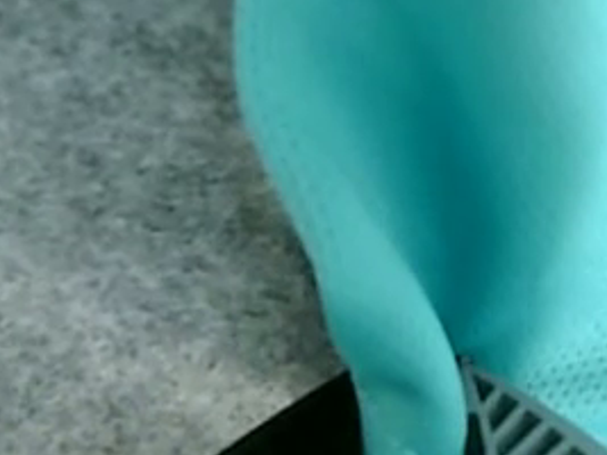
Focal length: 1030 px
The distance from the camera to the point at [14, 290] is 12 centimeters.
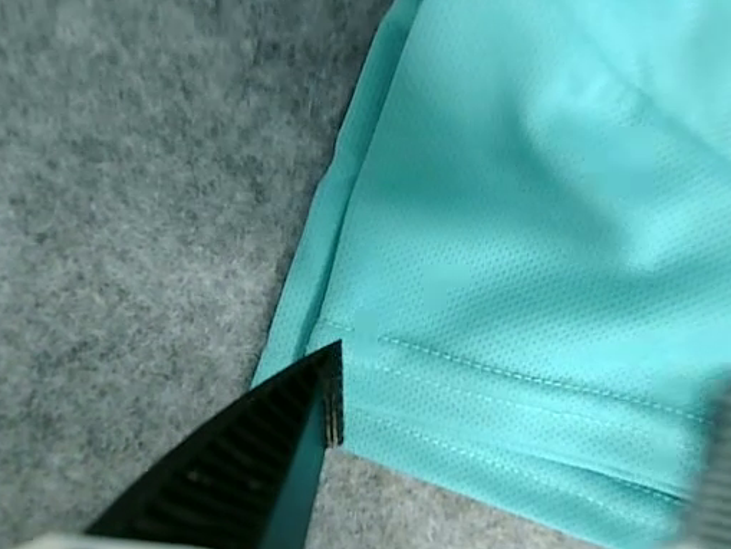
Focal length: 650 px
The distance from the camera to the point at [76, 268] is 14 centimeters.
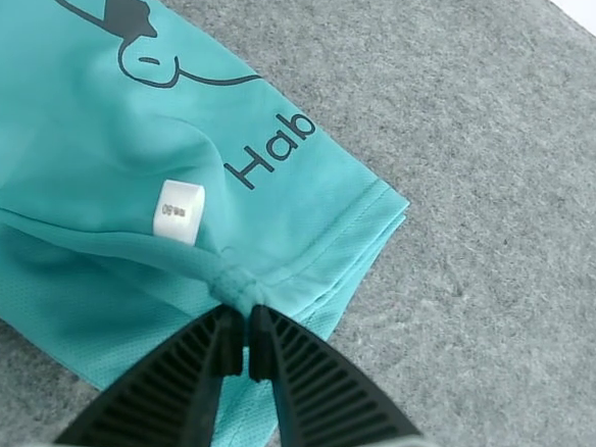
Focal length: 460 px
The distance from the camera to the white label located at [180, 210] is 15 centimeters.
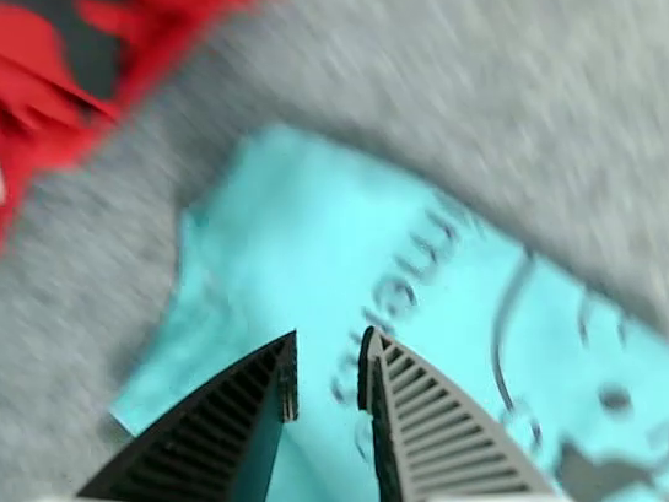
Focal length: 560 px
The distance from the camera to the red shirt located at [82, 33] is 15 centimeters.
